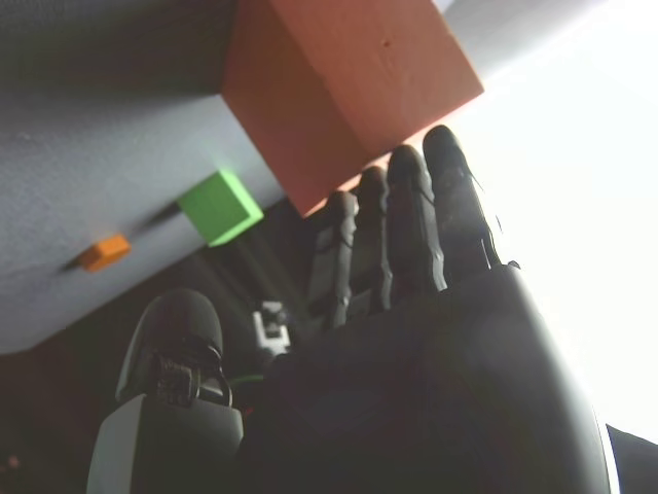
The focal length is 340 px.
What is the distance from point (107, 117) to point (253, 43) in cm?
9.0

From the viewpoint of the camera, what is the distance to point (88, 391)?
70.4 centimetres

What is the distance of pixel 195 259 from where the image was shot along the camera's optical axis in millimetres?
838

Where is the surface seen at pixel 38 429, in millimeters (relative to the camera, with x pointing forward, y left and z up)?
(654, 624, -332)

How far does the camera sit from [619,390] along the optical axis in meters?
0.705

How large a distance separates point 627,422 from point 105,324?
1156 mm

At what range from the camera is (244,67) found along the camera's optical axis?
0.643ft

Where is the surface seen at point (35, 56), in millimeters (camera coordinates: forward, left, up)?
(122, 118, 77)

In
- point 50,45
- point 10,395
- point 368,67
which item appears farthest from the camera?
point 10,395

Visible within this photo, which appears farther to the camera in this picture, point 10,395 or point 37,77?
point 10,395

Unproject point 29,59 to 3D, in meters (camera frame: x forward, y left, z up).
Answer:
(0.121, 0.120, 0.076)

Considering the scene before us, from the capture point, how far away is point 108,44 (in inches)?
5.49

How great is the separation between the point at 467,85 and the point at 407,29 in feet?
0.160

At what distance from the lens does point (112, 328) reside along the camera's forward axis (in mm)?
736

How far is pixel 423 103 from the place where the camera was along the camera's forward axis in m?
0.184

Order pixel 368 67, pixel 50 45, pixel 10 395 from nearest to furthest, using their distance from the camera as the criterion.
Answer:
pixel 50 45 → pixel 368 67 → pixel 10 395

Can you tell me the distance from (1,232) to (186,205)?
0.190 metres

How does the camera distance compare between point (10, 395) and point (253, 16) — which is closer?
point (253, 16)

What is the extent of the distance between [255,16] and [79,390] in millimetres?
839

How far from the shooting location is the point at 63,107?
0.510 feet

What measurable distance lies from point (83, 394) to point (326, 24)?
2.829ft

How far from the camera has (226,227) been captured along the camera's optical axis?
1.306 feet

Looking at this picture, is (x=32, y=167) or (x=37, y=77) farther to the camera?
(x=32, y=167)
